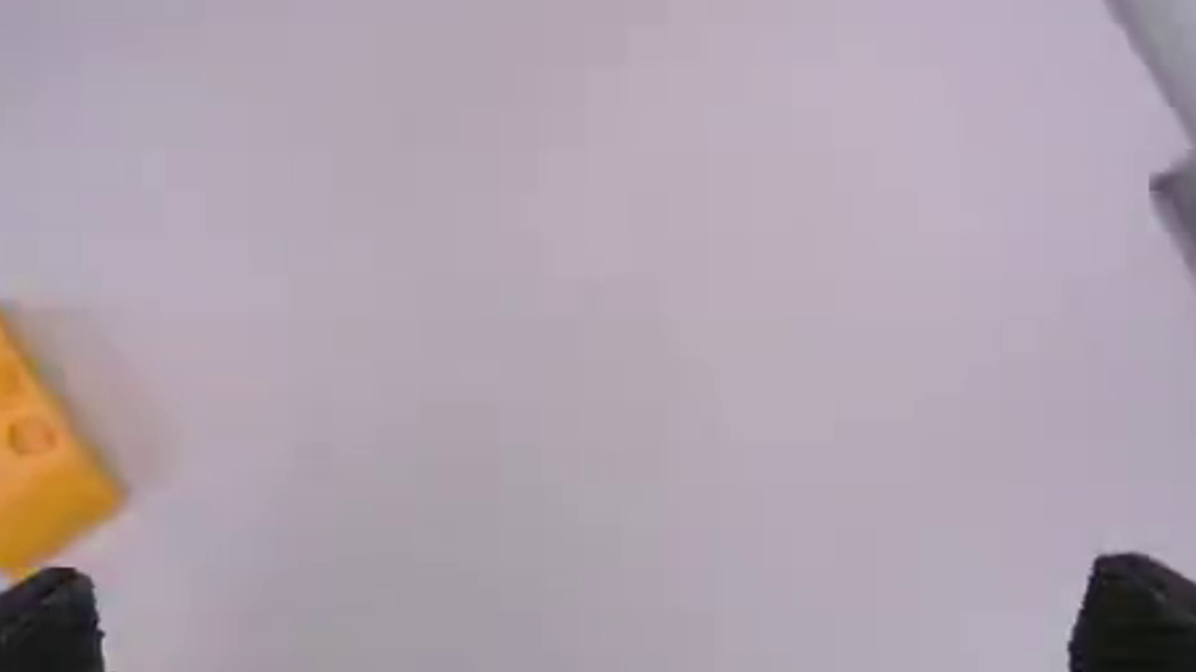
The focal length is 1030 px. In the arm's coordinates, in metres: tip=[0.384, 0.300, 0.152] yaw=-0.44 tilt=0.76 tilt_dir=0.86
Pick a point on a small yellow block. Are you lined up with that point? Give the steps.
Small yellow block: pixel (3, 437)
Going straight down, the gripper lands at: (421, 567)
Offset right in the image ≈ -0.099 m
Offset up in the image ≈ 0.030 m
Image right, in the arm's axes = (cos(yaw), sin(yaw)) = (cos(-0.44), sin(-0.44)) = (0.905, -0.426)
Image up, in the arm's axes = (-sin(yaw), cos(yaw)) = (0.426, 0.905)
Move = offset right × image right + offset up × image up = -0.099 × (0.905, -0.426) + 0.030 × (0.426, 0.905) = (-0.077, 0.069) m
Goal = tip + move = (0.384, 0.300) + (-0.077, 0.069) = (0.307, 0.369) m
Length of the move = √((-0.077)² + 0.069²) = 0.103 m
Lined up (within 0.02 m)? 0.103 ≥ 0.02, so no
